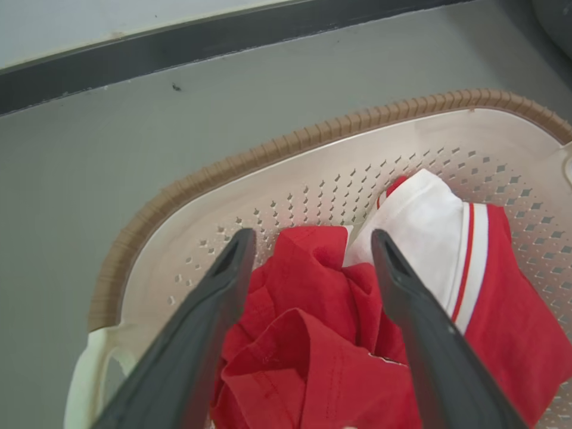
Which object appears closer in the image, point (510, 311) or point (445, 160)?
point (510, 311)

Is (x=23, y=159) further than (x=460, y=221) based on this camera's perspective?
Yes

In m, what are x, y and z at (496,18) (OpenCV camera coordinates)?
(0.312, -0.294, 0.394)

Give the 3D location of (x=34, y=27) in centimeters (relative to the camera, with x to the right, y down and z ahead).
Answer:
(-25.8, -19.2, 30.4)

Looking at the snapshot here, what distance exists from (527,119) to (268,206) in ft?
0.620

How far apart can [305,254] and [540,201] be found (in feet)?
0.594

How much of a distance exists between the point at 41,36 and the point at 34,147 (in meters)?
0.117

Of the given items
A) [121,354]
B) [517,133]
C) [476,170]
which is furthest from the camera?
[476,170]

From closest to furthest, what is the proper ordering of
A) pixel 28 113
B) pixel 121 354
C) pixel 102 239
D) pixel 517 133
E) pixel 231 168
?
pixel 121 354 < pixel 231 168 < pixel 517 133 < pixel 102 239 < pixel 28 113

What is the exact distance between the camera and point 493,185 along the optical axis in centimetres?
21.9

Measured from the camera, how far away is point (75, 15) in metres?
0.308

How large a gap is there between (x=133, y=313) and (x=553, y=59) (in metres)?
0.582

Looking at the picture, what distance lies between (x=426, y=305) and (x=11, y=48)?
0.452 metres

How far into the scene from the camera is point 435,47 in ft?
1.222

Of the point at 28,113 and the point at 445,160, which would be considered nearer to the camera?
the point at 445,160

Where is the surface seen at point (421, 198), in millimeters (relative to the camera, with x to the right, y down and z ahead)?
(107, -12, 215)

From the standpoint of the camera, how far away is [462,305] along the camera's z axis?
18.0 cm

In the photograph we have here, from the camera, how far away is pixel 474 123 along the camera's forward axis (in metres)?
0.199

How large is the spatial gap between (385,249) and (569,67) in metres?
0.518

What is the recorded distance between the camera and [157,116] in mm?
335

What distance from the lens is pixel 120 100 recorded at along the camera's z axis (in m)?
0.342

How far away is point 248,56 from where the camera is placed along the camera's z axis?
14.27 inches

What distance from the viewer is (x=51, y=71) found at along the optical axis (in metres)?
0.339
